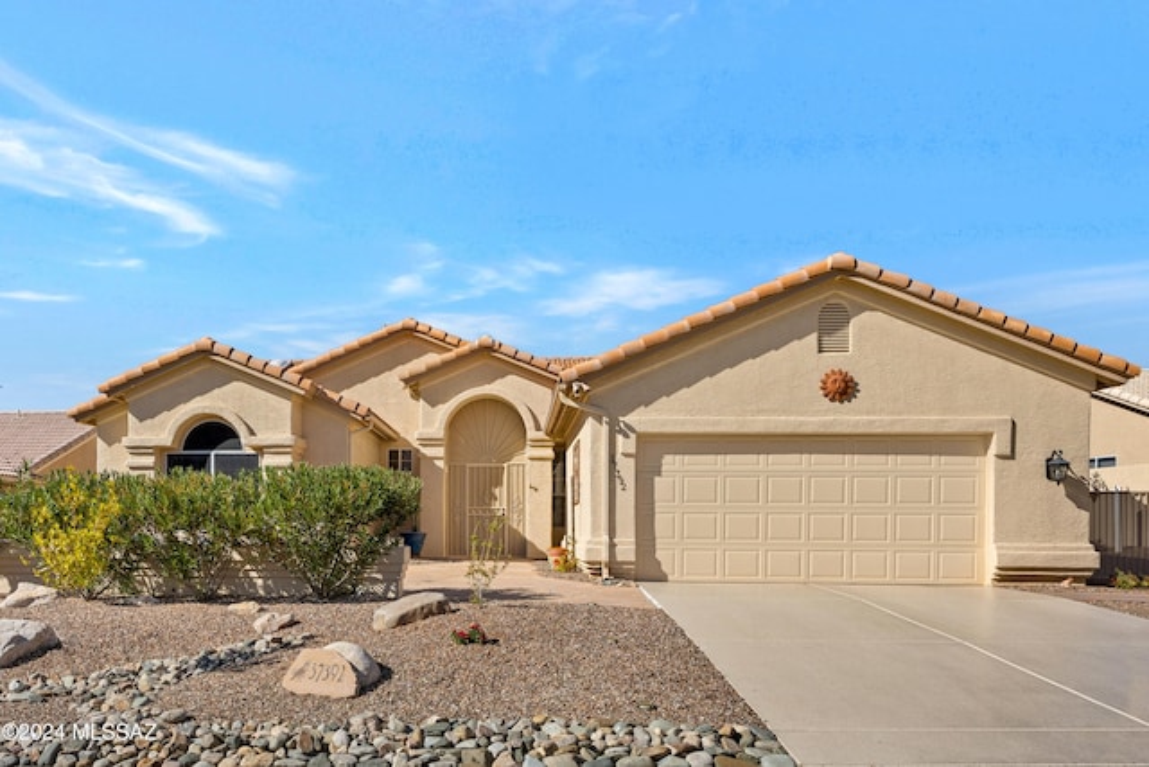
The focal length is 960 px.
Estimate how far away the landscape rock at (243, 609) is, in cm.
1017.2
